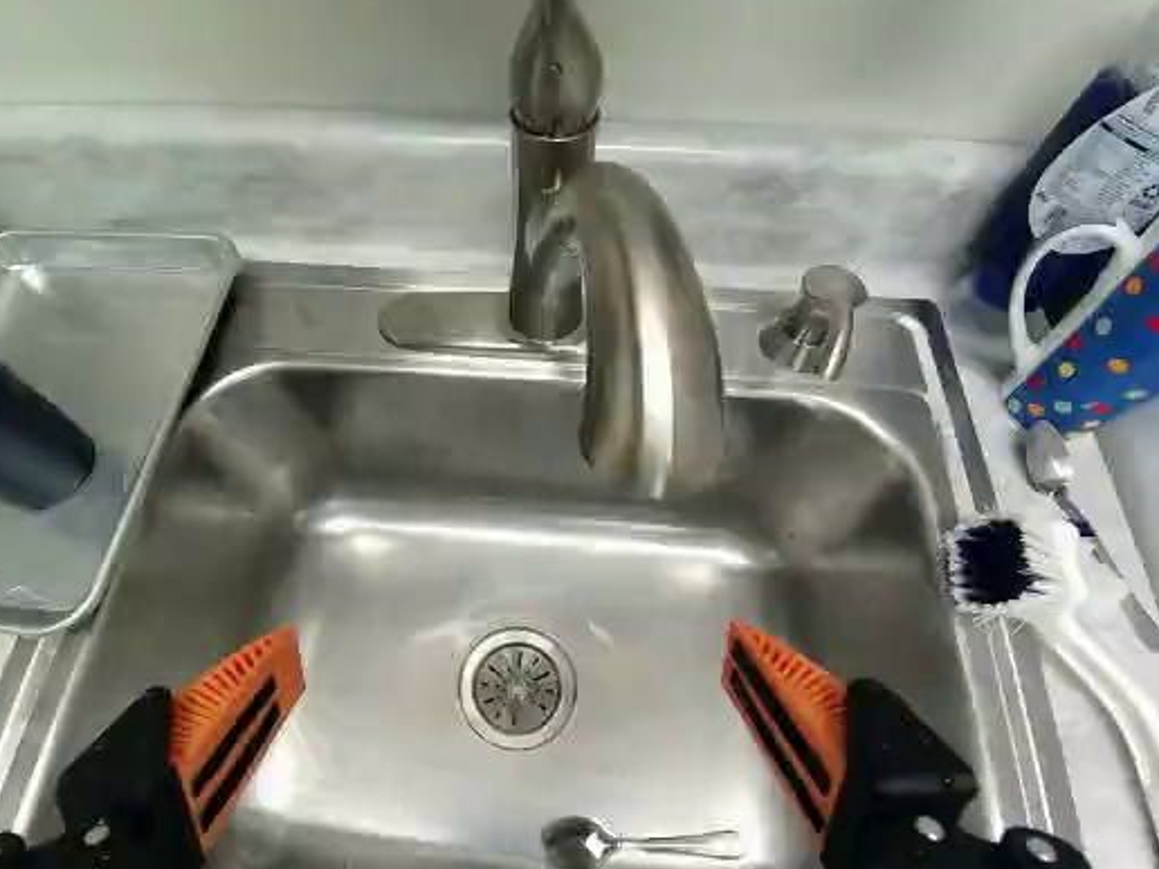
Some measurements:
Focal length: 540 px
For the drain at (519, 685), the width is 114mm.
The z-distance from the camera to the tray at (104, 322) is 438mm.
Along the camera's viewing axis, the sink at (387, 605) is 551mm out.
In camera coordinates, the spoon at (582, 843) has a depth of 467mm.
